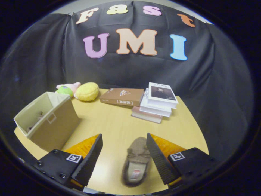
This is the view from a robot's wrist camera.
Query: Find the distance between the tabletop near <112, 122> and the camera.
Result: 427 mm
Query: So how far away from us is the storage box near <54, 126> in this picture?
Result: 216 mm
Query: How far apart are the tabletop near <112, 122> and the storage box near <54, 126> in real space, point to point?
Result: 281 mm
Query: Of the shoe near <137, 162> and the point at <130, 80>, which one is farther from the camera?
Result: the point at <130, 80>
